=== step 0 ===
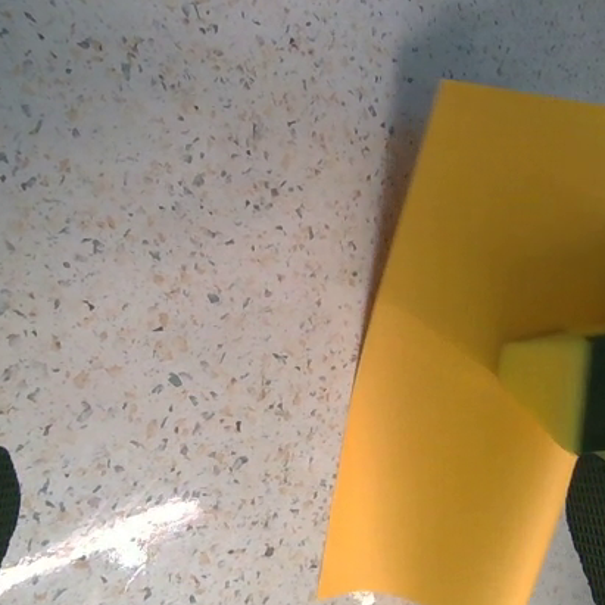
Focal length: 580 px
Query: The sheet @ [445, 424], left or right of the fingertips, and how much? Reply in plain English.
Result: Just about 0.056 metres to the right.
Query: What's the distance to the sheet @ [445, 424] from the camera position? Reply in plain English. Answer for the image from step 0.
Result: I'd say 0.207 metres.
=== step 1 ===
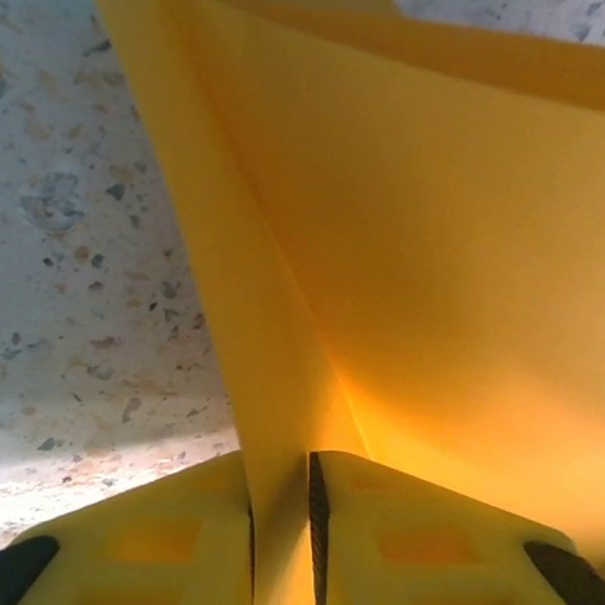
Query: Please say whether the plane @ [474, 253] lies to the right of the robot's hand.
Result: Yes.
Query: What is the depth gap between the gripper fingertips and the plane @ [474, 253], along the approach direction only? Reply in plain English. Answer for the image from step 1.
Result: Approximately 0.007 metres.
